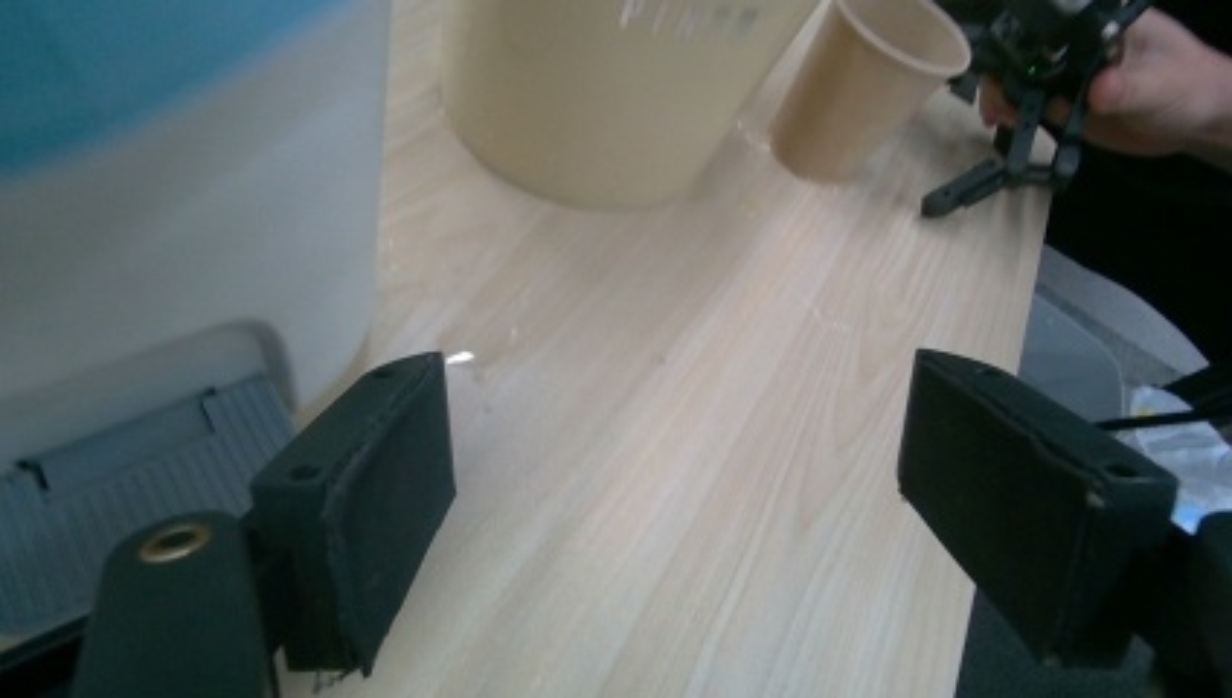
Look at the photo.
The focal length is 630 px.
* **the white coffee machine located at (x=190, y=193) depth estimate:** 10.2 cm
